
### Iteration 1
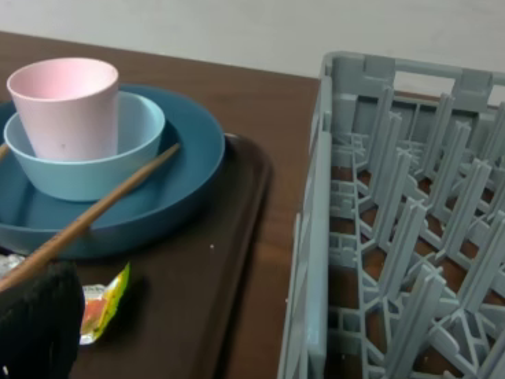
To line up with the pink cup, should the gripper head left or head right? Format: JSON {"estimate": "left"}

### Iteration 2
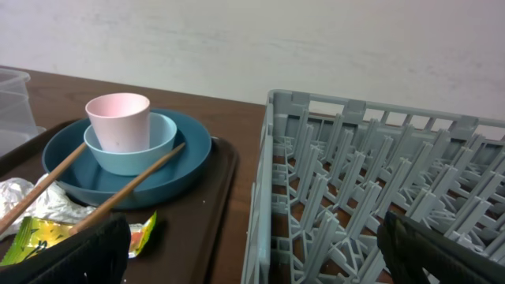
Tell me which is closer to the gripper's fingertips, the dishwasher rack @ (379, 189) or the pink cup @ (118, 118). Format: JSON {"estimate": "dishwasher rack"}
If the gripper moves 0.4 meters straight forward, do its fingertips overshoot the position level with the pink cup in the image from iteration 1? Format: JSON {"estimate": true}
